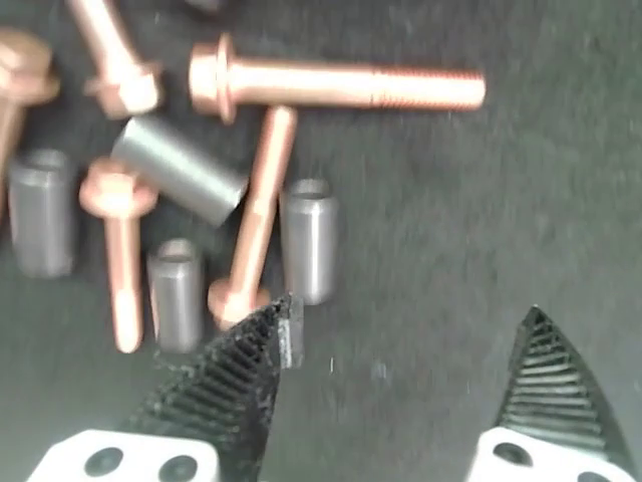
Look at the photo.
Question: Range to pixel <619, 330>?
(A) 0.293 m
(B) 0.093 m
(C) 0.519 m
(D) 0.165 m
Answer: D

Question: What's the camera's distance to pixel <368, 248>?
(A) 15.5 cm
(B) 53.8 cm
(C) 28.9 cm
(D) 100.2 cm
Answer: A

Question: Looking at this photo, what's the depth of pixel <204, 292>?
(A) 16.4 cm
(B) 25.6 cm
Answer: A

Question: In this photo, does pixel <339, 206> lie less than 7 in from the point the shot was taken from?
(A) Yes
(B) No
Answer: A

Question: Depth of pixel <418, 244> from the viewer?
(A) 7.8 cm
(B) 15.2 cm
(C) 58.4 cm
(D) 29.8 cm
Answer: B

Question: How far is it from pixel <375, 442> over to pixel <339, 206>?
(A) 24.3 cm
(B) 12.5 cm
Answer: B

